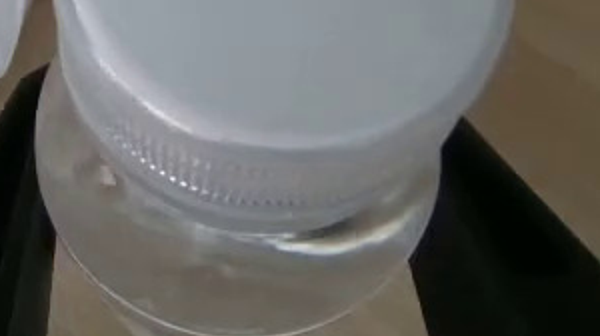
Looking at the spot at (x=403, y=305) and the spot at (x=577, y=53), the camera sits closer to the spot at (x=403, y=305).
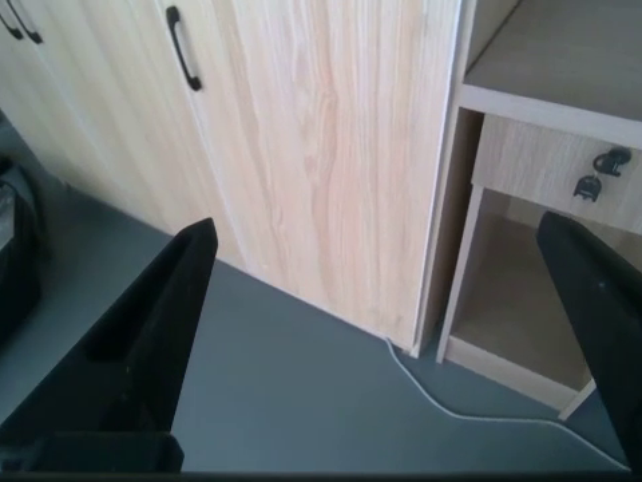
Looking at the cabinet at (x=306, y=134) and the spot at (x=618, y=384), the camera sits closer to the spot at (x=618, y=384).
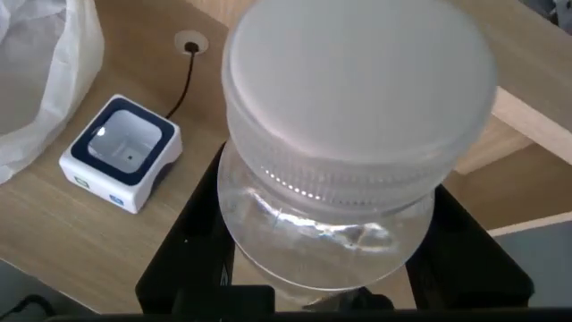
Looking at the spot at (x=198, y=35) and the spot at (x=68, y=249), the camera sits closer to the spot at (x=68, y=249).
